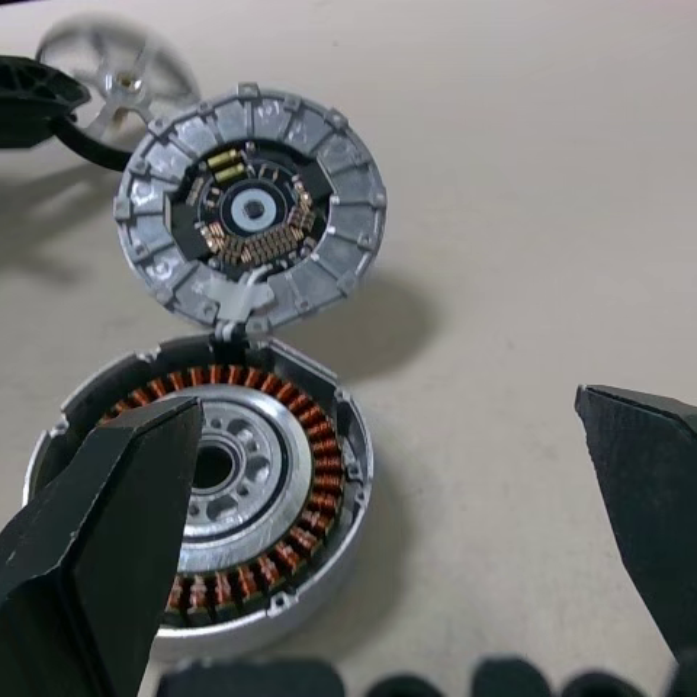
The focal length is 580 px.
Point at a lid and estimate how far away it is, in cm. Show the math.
Location: (251, 196)
Endpoints: (127, 261), (371, 159)
Apparent size = √((371 - 127)² + (261 - 159)²) = 264 px
Actual size ≈ 9.1 cm
Distance = focal length × actual size / apparent size = 580 × 9.1 / 264 = 20.0 cm
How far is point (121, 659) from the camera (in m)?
0.067
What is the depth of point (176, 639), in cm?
13.7
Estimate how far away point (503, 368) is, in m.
0.218
